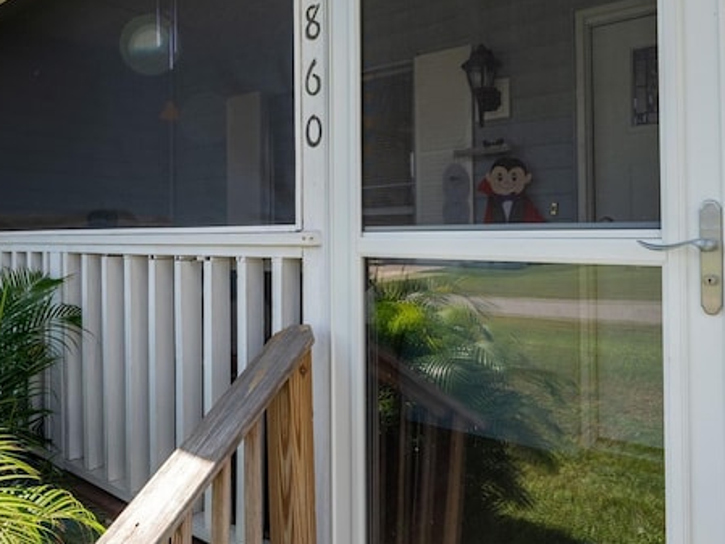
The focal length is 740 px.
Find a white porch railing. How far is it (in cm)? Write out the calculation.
Pixel: (150, 338)
Edges: (54, 444), (244, 234)
Apparent size = √((244 − 54)² + (444 − 234)²) = 283 px
Real size ≈ 99.9 cm
Depth = focal length × real size ÷ apparent size = 740 × 99.9 ÷ 283 = 261.2 cm
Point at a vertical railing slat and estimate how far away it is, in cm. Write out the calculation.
Pixel: (244, 357)
Edges: (238, 541), (251, 257)
Apparent size = √((251 − 238)² + (541 − 257)²) = 284 px
Real size ≈ 85.6 cm
Depth = focal length × real size ÷ apparent size = 740 × 85.6 ÷ 284 = 223.0 cm
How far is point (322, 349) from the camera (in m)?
2.008
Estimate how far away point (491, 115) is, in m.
1.705
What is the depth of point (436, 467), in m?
1.818
